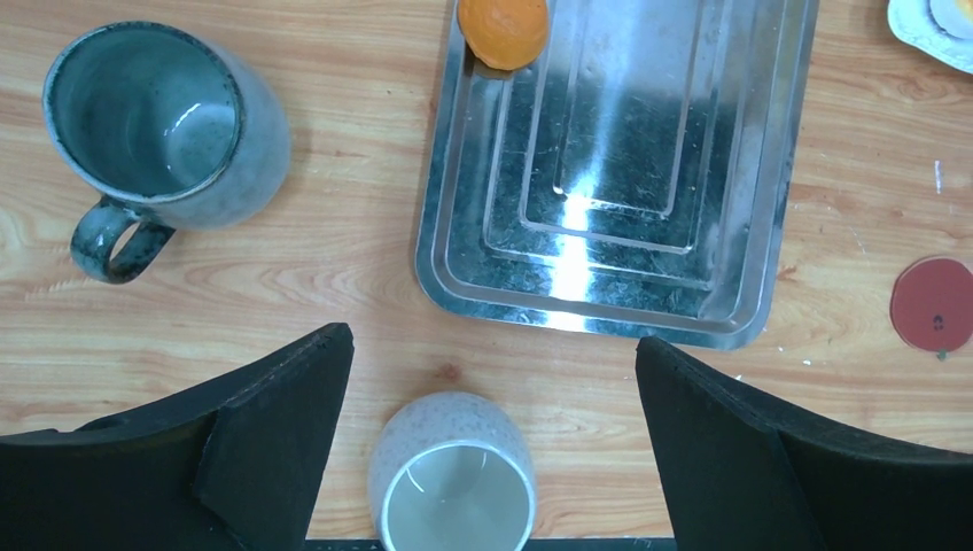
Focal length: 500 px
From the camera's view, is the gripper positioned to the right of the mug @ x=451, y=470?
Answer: Yes.
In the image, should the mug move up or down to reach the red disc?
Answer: Up.
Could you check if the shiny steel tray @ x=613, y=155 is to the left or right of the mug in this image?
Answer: Right.
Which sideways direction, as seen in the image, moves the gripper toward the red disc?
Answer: Right.
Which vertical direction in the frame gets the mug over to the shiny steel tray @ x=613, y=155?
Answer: Up.
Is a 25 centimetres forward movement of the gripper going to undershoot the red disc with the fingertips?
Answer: No.
